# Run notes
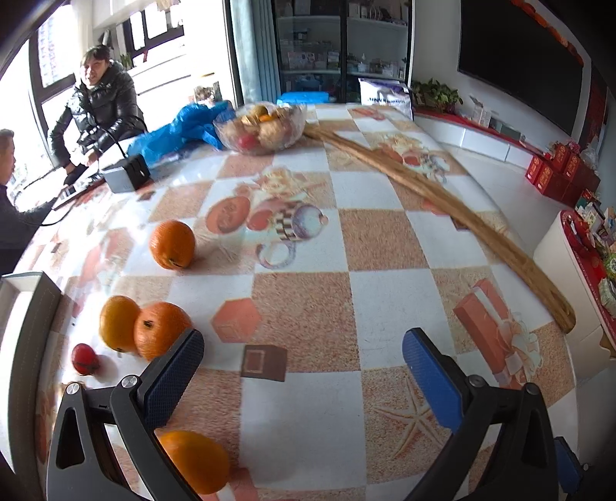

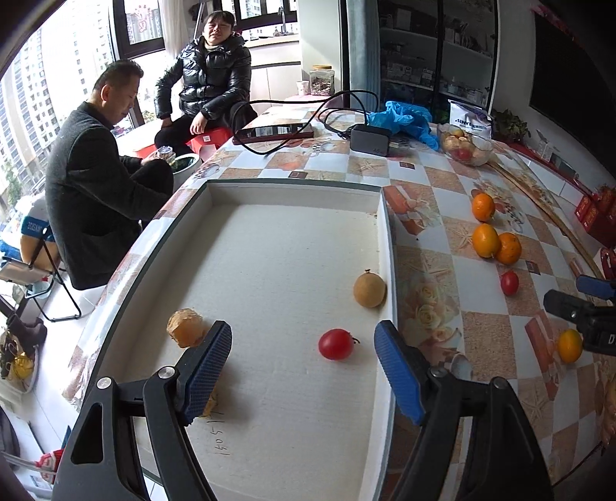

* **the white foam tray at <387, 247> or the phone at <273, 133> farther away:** the phone
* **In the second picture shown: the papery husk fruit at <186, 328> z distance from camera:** 15 cm
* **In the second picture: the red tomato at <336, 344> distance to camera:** 15 cm
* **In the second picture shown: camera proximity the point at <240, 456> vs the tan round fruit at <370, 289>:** the point at <240, 456>
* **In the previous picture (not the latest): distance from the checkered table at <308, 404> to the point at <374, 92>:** 158 cm
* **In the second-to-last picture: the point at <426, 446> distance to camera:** 8 cm
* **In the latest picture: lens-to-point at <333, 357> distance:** 15 cm
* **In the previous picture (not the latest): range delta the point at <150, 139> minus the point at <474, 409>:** 22 cm
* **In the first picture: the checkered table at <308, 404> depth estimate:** 11 cm
